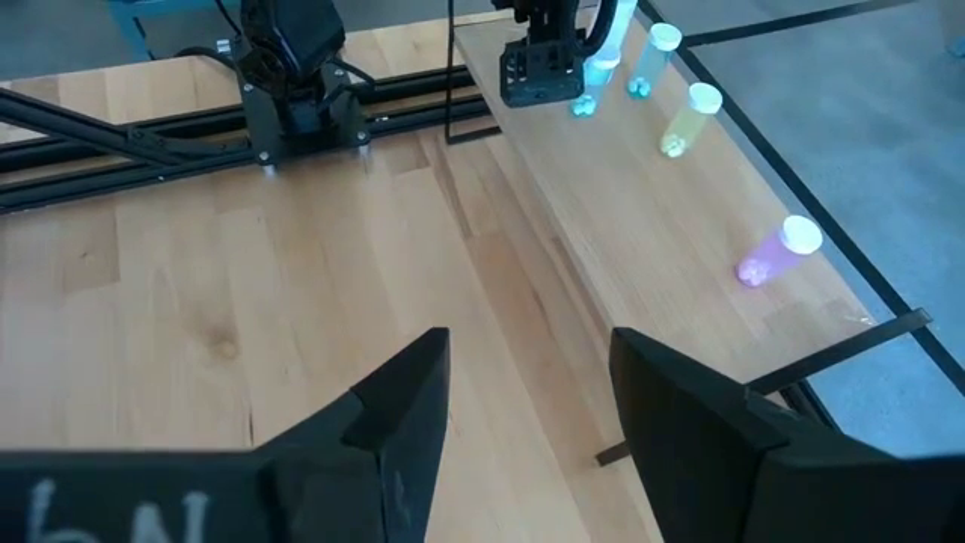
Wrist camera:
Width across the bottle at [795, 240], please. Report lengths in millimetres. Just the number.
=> 25
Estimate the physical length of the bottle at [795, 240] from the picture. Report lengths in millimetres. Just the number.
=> 63
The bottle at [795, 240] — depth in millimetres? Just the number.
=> 310
